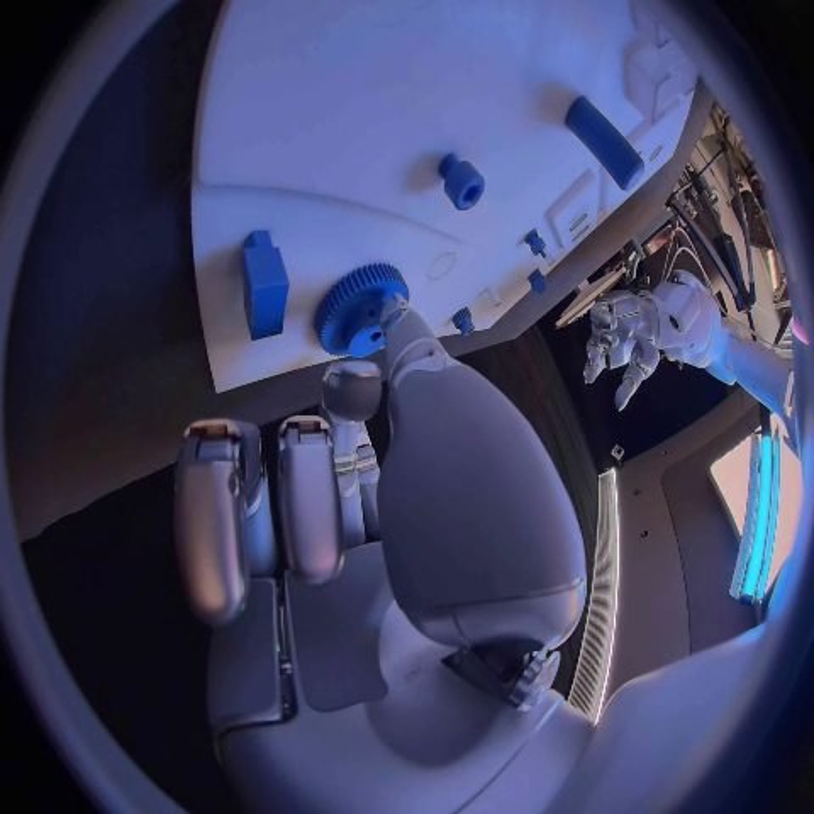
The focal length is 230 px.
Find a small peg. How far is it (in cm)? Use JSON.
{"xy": [460, 180], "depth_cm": 6.0}
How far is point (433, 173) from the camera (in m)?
0.08
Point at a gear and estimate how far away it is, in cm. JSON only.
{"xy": [358, 306], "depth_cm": 11.7}
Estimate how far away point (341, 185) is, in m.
0.06
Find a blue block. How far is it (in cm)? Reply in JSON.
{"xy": [263, 282], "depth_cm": 5.8}
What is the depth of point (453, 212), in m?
0.10
